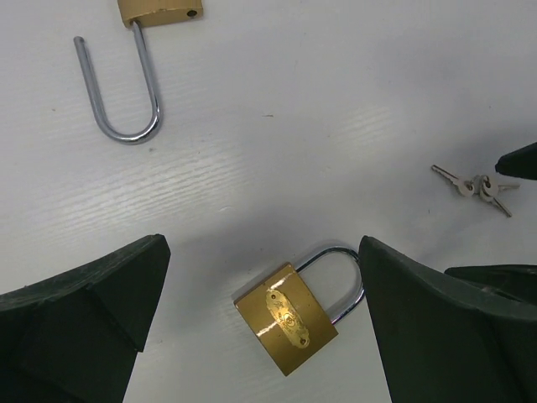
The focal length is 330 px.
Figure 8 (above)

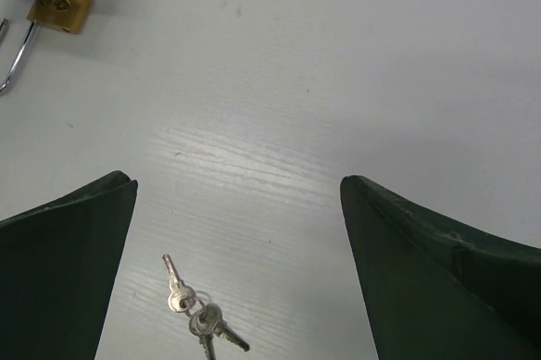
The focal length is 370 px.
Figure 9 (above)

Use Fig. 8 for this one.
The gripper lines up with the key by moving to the right.
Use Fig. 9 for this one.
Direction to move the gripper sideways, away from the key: right.
